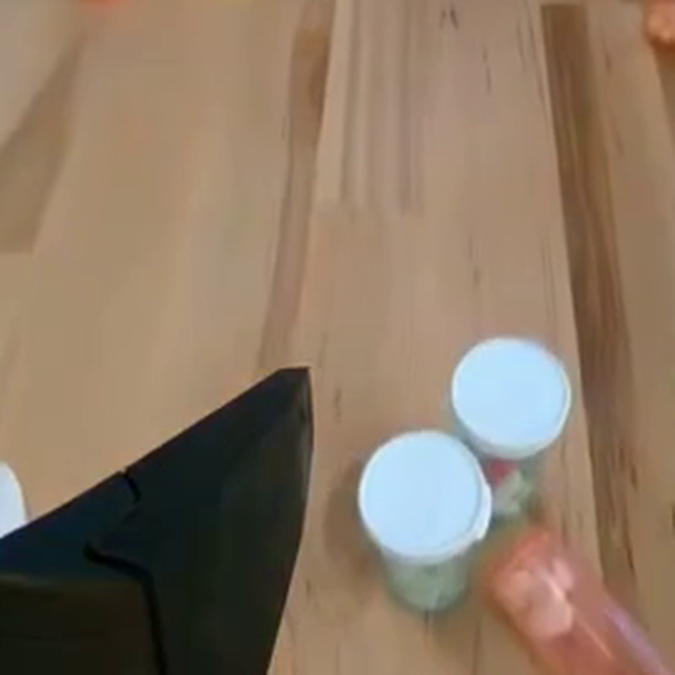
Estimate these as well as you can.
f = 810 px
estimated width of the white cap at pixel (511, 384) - 0.025 m
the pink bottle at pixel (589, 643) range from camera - 0.201 m
